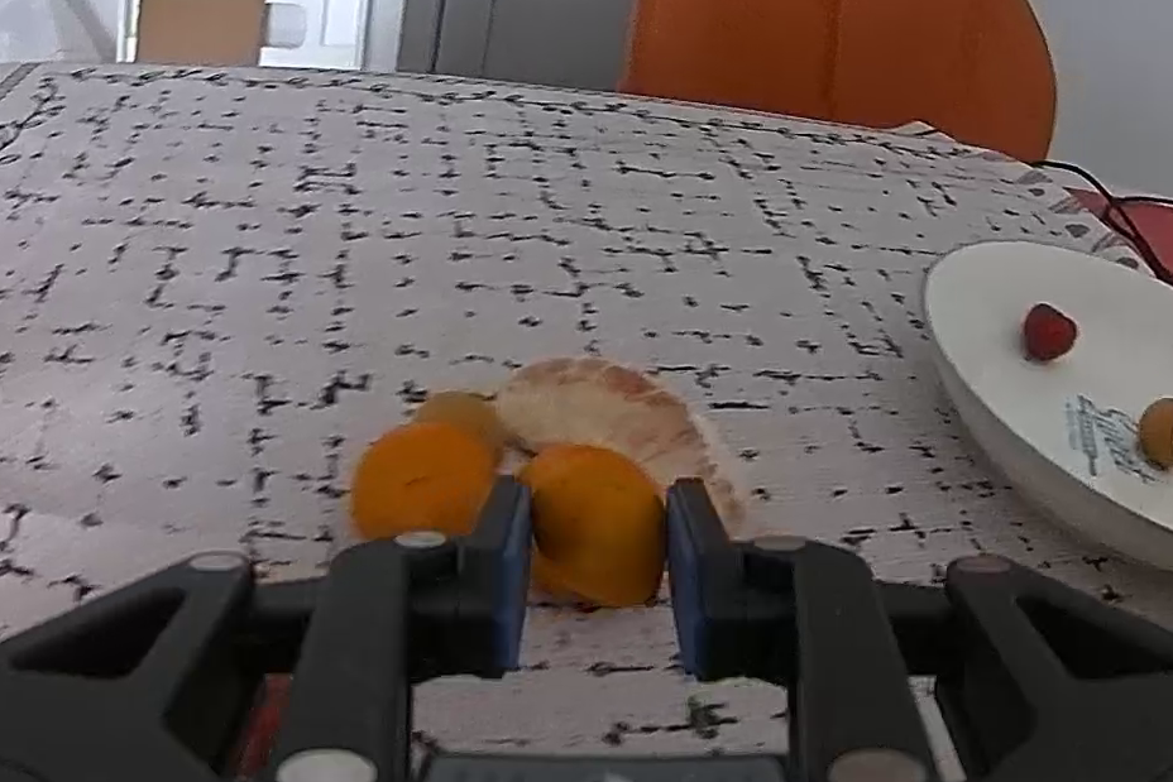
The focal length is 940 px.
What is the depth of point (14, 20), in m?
1.31
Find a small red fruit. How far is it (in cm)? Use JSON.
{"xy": [1044, 331], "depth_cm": 37.0}
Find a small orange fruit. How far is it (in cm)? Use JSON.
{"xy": [595, 503], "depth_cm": 14.1}
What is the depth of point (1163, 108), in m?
1.05
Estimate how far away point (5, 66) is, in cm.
46.3
